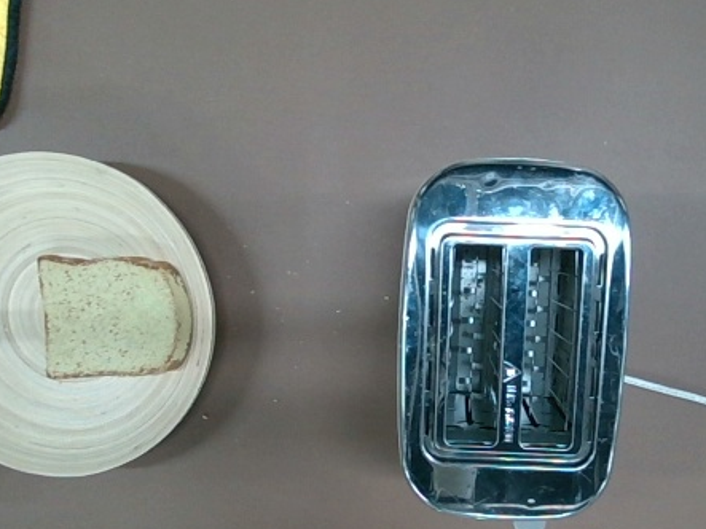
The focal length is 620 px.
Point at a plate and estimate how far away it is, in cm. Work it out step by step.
Position in the image: (11, 209)
Opposite edges: (73, 156), (73, 475)
Span in pixels = 475 - 156 = 319 px
True span ≈ 29.8 cm
Distance from the camera = focal length · true span / span in pixels = 620 · 29.8 / 319 = 57.9 cm
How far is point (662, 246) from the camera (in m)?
0.587
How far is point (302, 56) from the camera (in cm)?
57.4
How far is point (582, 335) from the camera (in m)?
0.424
